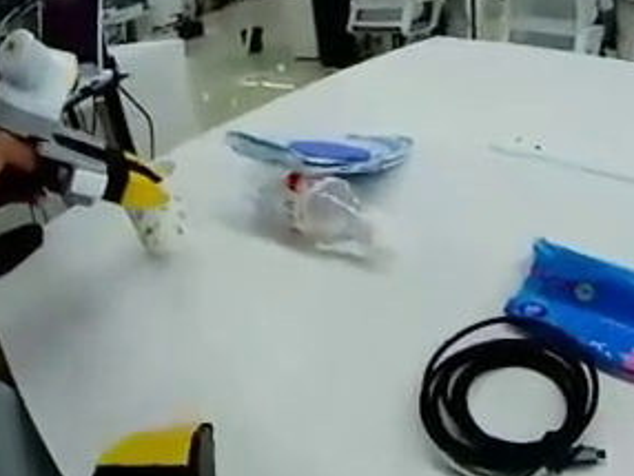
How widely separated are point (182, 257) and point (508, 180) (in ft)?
1.143

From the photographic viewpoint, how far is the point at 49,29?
789 millimetres

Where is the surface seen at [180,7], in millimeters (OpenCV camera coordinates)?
(-1910, -2900, 5397)

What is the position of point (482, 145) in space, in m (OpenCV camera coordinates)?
(0.203, -0.117, 0.550)

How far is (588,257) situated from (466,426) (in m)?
0.146

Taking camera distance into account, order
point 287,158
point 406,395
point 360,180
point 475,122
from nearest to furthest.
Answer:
point 406,395 < point 287,158 < point 360,180 < point 475,122

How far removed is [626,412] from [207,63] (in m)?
5.359

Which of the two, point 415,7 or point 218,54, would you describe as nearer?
point 415,7

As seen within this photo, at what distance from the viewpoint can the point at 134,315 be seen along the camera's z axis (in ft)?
1.291

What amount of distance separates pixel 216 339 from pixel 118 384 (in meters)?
0.088

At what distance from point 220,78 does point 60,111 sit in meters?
4.264

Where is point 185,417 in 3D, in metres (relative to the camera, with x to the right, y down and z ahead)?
(-0.094, 0.119, 0.293)

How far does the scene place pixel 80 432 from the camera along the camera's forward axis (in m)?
0.291

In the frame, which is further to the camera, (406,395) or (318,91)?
(318,91)

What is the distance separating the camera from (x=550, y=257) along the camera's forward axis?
0.964 ft

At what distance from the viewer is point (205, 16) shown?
5.382 metres

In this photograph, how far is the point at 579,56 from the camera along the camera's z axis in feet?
2.902

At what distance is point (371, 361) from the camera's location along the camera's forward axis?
0.305m

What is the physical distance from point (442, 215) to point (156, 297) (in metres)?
0.279

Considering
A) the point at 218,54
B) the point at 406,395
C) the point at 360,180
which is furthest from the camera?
the point at 218,54

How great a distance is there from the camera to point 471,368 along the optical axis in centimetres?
27.3

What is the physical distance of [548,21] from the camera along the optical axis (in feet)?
6.864

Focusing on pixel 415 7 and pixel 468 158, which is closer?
pixel 468 158
